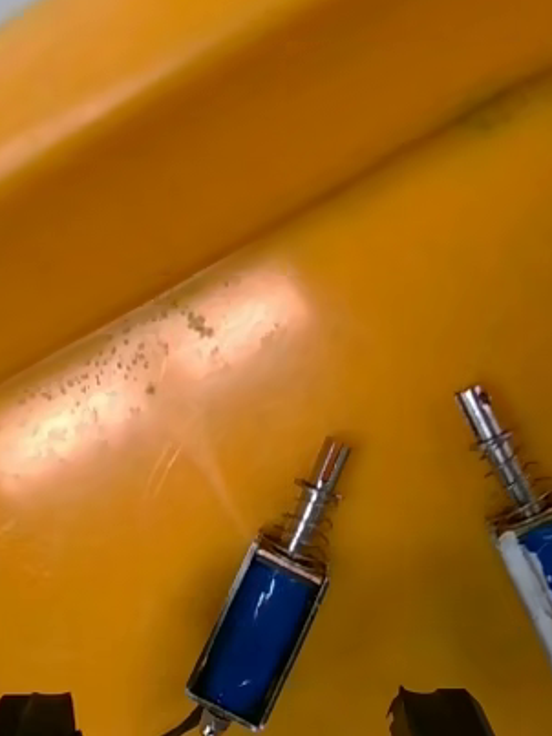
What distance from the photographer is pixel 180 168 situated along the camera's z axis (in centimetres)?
8.8

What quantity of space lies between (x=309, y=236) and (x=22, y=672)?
4.17 inches

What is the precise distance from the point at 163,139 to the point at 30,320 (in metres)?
0.049

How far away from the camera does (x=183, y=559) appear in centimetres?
13.9

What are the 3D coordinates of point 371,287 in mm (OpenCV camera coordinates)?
(17, -14, 131)

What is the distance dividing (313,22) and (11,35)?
0.097 ft

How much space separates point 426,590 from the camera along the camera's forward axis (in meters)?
0.132

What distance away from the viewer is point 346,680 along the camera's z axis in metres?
0.135

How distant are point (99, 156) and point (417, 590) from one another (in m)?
0.096

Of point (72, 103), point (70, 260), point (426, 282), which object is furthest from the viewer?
point (426, 282)

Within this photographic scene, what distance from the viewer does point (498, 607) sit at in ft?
0.428

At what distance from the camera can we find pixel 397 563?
0.435 feet

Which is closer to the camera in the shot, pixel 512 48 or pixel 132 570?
pixel 512 48

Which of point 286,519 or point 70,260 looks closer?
point 70,260

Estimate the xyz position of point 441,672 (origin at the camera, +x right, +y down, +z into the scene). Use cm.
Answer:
(3.0, 5.6, 13.2)

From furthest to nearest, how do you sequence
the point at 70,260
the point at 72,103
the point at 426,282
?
1. the point at 426,282
2. the point at 70,260
3. the point at 72,103

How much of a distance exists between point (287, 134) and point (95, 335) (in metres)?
0.063

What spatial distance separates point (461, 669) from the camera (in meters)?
0.132

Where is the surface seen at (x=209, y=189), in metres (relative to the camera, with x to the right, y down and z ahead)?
(-0.009, -0.025, 0.099)

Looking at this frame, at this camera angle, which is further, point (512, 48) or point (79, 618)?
point (79, 618)

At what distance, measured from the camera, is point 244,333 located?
0.442 ft

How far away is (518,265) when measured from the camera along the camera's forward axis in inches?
5.00
